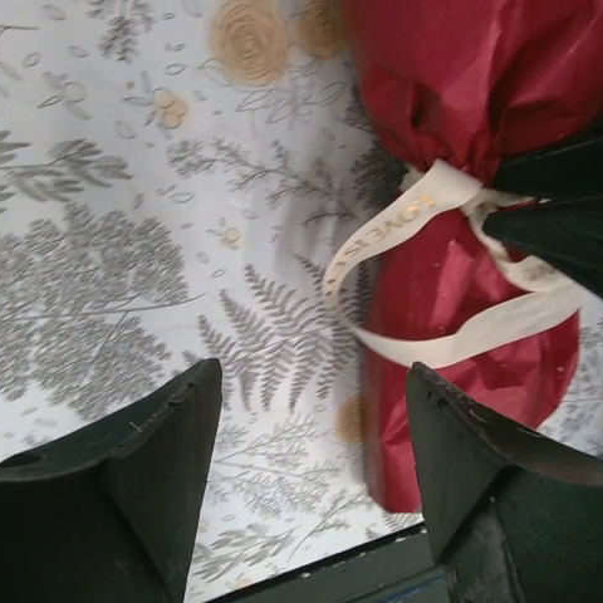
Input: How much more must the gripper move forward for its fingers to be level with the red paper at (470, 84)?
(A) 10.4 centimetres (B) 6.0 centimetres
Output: A
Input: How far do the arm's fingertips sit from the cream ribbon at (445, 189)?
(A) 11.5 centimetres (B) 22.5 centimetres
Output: A
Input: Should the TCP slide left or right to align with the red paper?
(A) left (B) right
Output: B
